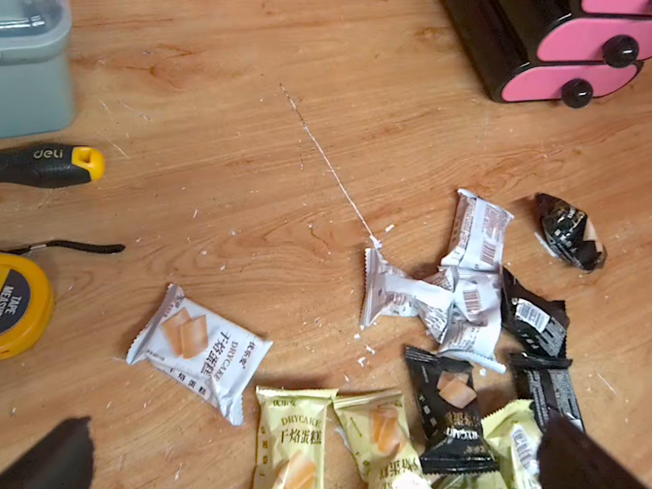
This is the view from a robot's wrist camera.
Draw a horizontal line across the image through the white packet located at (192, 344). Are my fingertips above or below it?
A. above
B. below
B
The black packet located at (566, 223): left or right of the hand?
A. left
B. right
B
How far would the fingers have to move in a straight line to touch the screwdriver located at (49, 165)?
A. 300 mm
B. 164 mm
A
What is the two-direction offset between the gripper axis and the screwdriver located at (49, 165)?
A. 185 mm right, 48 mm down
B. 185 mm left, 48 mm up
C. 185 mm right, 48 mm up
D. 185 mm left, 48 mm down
D
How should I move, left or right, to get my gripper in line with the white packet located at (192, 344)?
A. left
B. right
A
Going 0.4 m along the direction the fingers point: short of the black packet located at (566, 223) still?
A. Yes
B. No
B
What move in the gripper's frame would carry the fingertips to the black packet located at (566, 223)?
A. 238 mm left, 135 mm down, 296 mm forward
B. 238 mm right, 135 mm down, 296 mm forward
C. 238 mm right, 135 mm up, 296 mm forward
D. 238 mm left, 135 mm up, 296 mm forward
B
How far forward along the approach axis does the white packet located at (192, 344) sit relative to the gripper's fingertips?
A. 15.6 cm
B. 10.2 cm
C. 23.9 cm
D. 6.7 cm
A
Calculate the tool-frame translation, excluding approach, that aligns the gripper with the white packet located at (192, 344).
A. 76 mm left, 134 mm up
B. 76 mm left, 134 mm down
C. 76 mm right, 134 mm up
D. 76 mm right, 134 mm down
B
